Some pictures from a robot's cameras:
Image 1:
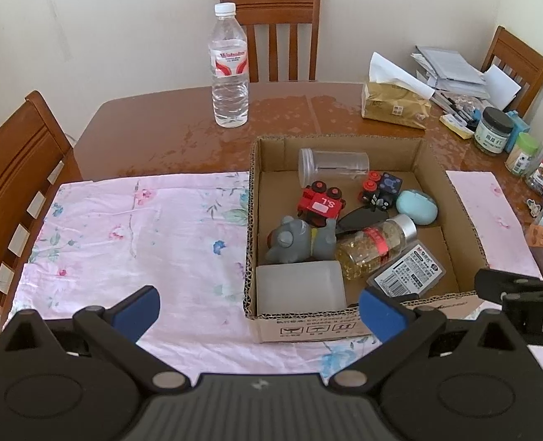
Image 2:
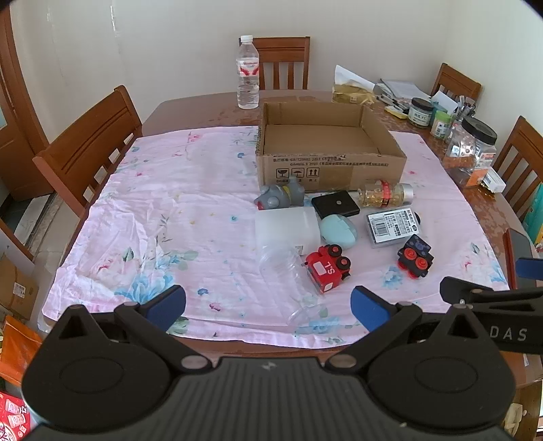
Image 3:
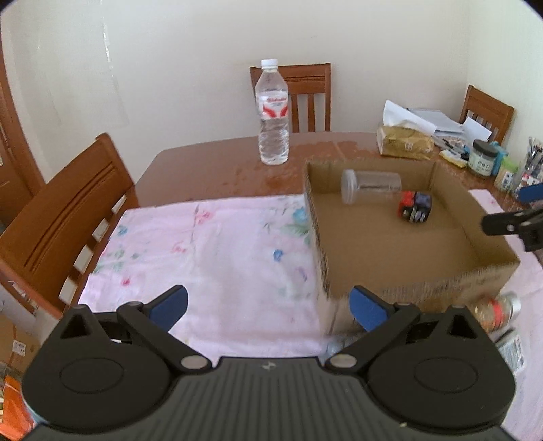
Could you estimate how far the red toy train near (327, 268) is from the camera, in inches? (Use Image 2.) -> 11.8 in
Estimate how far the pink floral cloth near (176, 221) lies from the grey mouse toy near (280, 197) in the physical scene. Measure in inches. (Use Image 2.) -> 6.6 in
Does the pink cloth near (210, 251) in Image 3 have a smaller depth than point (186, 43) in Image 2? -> yes
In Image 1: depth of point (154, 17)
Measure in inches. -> 38.6 in
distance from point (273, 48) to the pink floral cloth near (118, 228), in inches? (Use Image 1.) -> 40.3 in
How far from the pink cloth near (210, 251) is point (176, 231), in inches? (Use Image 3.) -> 3.3 in
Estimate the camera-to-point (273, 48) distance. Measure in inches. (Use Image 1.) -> 43.4 in
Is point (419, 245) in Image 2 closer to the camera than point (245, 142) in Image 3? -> yes
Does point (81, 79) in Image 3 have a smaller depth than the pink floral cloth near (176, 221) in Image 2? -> no
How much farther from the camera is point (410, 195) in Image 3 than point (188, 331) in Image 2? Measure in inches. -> 2.8 in
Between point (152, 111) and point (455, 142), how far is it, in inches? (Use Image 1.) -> 24.5 in
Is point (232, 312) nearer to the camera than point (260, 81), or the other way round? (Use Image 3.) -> point (232, 312)
